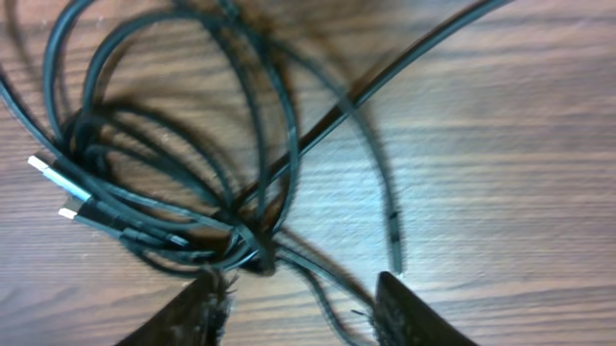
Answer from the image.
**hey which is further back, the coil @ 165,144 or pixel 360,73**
That's the coil @ 165,144.

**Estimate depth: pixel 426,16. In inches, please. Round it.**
Looks like 4 in.

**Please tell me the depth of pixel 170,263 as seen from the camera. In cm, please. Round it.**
That's 19 cm.

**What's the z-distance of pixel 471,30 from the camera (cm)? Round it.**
The depth is 11 cm.

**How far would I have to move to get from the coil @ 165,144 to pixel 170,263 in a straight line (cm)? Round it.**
Around 8 cm.

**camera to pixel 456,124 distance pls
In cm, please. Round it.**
I'd estimate 12 cm.

